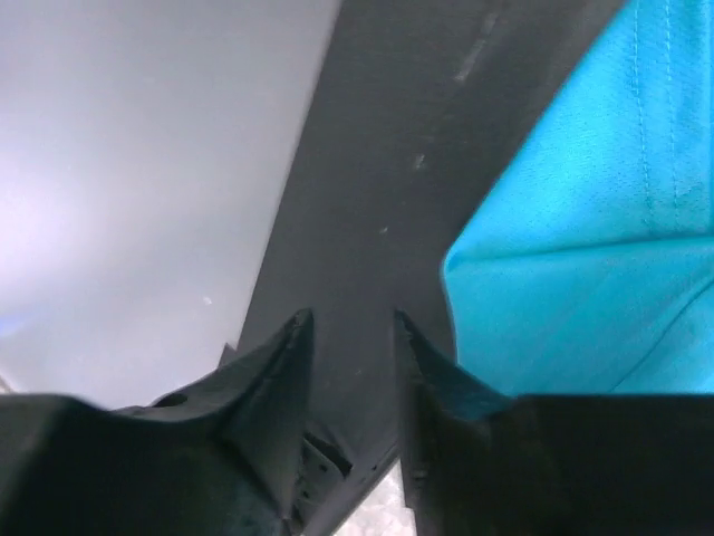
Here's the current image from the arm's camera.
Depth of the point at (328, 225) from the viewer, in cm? 20.5 cm
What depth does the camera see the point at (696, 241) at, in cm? 13.4 cm
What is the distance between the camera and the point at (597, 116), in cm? 13.5 cm
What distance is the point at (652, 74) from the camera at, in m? 0.125 m
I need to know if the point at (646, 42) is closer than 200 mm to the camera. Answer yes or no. Yes
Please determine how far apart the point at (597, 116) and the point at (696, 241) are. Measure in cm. 4.9 cm
